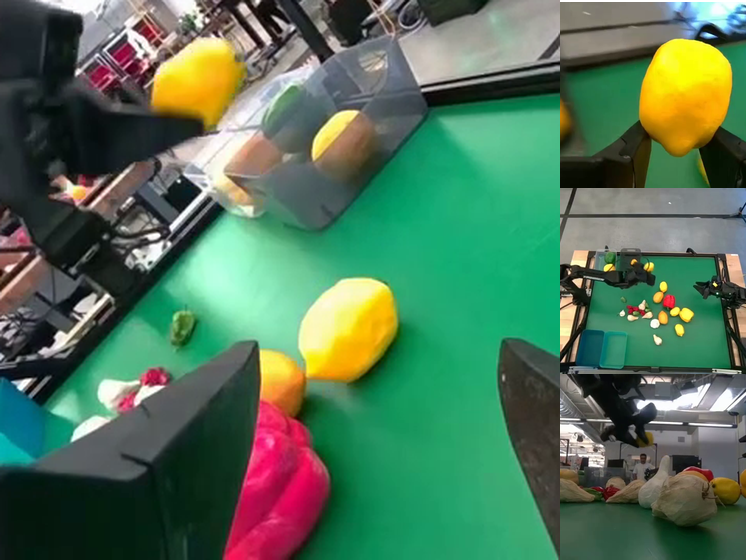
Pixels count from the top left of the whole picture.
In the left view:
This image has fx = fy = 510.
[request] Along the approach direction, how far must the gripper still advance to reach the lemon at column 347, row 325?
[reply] Around 18.2 centimetres forward.
